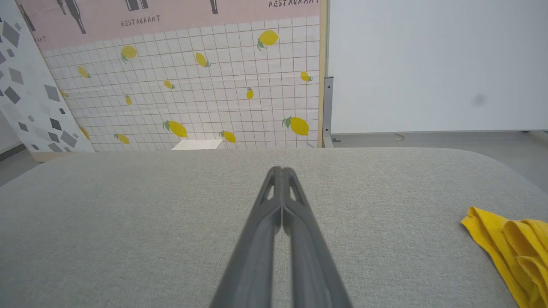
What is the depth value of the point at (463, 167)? around 35.9 cm
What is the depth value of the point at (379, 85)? around 101.1 cm
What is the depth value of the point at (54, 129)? around 117.8 cm
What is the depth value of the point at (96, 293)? around 21.3 cm
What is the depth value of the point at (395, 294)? around 19.2 cm
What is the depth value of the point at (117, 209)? around 32.0 cm
